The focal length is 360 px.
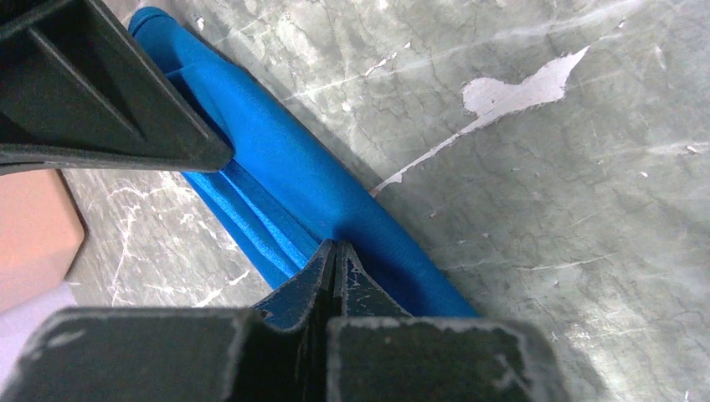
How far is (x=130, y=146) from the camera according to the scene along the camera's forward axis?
144 millimetres

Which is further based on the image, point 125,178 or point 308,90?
point 125,178

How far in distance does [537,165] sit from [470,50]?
0.130ft

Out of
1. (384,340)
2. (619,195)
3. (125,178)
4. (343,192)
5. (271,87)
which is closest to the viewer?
(384,340)

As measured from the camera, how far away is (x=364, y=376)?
31mm

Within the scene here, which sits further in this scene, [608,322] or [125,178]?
[125,178]

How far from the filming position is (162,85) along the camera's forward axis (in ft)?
0.487

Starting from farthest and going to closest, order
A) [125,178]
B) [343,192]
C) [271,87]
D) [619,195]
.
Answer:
[125,178]
[271,87]
[343,192]
[619,195]

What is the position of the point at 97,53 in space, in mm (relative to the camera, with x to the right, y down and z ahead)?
(-99, -58, 137)

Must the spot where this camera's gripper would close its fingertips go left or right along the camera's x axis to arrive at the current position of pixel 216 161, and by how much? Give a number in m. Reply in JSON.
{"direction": "left", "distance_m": 0.056}

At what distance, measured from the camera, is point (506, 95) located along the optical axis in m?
0.106

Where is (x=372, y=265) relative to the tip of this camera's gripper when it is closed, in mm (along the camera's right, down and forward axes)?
(13, 7, -11)

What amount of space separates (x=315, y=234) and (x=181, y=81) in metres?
0.095

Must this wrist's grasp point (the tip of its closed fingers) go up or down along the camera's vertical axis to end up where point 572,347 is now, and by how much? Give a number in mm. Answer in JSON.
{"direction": "down", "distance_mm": 29}

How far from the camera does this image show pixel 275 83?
0.158m

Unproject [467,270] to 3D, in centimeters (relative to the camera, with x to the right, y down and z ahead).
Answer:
(4.0, 2.4, 12.8)

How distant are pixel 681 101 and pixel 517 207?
0.046 metres

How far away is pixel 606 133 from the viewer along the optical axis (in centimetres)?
9.4

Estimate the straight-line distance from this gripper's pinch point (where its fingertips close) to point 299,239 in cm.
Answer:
2.2

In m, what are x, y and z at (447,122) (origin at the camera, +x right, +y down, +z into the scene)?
(0.031, -0.026, 0.118)

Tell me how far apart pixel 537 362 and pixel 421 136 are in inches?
3.97

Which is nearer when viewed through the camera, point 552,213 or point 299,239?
point 552,213

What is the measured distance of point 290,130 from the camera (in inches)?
5.83

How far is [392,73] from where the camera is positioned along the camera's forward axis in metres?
0.125

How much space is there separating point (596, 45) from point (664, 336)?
8.0 centimetres

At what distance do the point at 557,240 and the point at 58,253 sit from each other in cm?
43.5

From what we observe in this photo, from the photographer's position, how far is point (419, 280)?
0.129 meters
